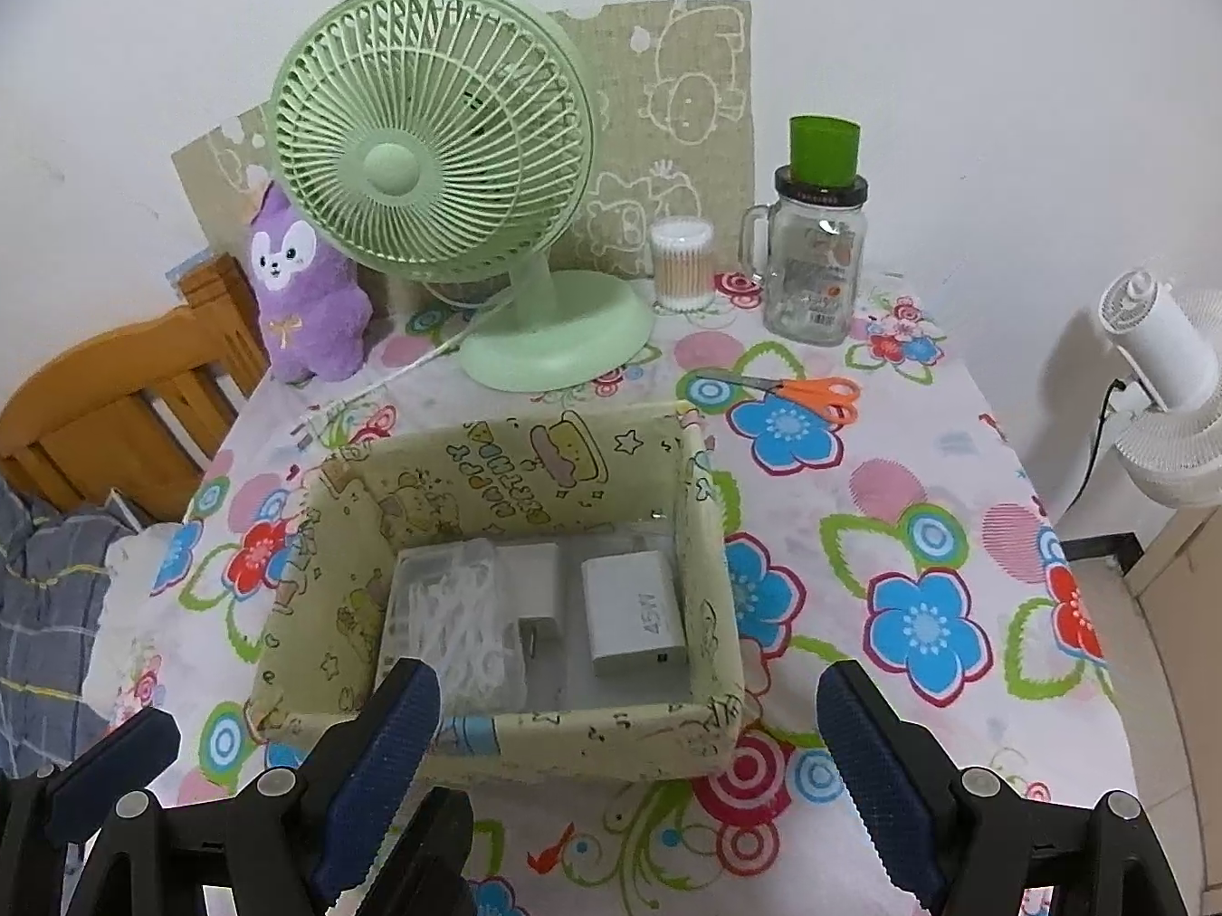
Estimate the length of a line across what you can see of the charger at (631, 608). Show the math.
True size ≈ 5.9 cm
Opposite edges: (624, 554), (640, 667)
Size in the image = sqrt((640 - 624)^2 + (667 - 554)^2) = 114 px
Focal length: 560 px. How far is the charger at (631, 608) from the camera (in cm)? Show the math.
Distance from the camera = focal length * true size / size in the image = 560 * 5.9 / 114 = 29.0 cm
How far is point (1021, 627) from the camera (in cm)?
26.4
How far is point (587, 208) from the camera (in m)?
0.478
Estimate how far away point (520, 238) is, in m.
0.313
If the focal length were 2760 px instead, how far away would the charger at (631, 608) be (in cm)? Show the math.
Distance from the camera = focal length * true size / size in the image = 2760 * 5.9 / 114 = 142.8 cm
